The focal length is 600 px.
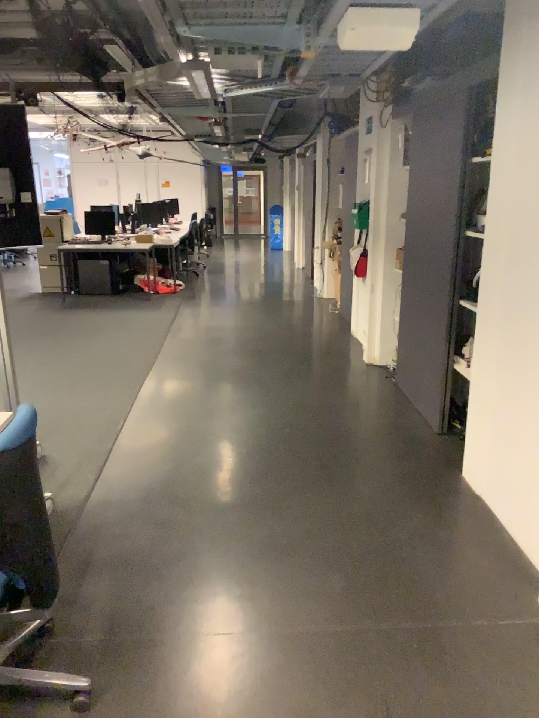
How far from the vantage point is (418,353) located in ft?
13.5

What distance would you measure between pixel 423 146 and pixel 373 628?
3.02 metres

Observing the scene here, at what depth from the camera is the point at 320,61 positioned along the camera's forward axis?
2.95 metres

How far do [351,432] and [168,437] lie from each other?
1154 millimetres

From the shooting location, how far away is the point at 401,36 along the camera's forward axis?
84.1 inches

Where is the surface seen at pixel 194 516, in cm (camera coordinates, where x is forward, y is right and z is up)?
(284, -36, -79)

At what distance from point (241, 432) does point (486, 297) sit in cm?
175

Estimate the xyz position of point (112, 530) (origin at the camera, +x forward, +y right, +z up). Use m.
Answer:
(2.72, -0.71, -0.82)

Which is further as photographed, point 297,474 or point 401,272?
point 401,272

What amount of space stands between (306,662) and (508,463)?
52.8 inches

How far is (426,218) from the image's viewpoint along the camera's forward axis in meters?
3.95

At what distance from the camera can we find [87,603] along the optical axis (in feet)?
7.32

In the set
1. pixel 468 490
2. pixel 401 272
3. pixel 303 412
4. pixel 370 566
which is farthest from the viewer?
pixel 401 272

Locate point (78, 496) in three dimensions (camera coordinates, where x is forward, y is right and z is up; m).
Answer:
(3.00, -0.96, -0.73)

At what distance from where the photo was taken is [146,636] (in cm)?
208

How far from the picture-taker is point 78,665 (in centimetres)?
195

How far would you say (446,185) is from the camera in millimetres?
3439

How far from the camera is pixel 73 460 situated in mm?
3396

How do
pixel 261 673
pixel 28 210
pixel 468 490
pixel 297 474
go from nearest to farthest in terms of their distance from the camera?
pixel 261 673 → pixel 28 210 → pixel 468 490 → pixel 297 474

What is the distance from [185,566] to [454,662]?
3.57ft

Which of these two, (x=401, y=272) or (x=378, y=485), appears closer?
(x=378, y=485)

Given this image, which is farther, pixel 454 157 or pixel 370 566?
pixel 454 157

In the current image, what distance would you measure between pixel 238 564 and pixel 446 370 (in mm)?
1810
